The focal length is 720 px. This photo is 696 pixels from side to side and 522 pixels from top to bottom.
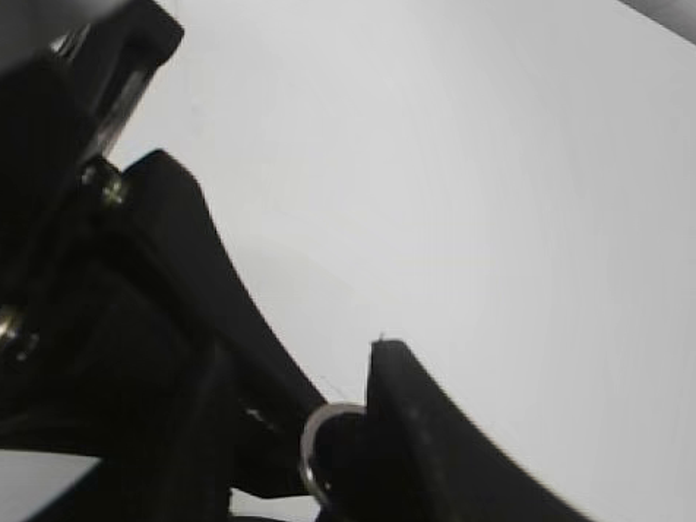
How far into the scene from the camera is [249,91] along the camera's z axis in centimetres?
36.2

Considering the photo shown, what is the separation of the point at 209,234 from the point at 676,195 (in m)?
0.534

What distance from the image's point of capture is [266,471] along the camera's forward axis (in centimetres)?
14.5

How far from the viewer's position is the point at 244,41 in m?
0.371

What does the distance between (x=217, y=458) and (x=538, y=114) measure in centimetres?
45.6

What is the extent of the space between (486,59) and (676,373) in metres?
0.250

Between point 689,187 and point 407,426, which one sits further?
point 689,187

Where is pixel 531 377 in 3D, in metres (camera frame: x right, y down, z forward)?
(0.105, 0.067, 0.419)

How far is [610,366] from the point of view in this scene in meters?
0.466

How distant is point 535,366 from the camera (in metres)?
0.424

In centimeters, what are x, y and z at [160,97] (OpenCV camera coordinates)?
(-8.7, -7.6, 32.9)

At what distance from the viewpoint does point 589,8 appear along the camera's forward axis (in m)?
0.604

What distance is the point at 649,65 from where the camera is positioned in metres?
0.635

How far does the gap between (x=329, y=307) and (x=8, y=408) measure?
0.244 m

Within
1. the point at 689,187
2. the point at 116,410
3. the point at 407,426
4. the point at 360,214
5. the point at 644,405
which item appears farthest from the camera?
the point at 689,187

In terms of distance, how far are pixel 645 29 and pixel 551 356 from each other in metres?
0.366

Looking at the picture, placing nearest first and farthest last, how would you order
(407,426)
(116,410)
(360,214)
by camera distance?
(407,426)
(116,410)
(360,214)

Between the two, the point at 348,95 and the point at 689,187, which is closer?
the point at 348,95

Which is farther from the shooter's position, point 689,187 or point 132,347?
point 689,187

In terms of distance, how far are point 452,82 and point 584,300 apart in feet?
0.537

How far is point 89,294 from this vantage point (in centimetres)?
11.8

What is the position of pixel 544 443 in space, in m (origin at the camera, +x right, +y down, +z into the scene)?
(0.109, 0.102, 0.408)

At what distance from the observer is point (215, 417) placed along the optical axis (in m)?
0.098
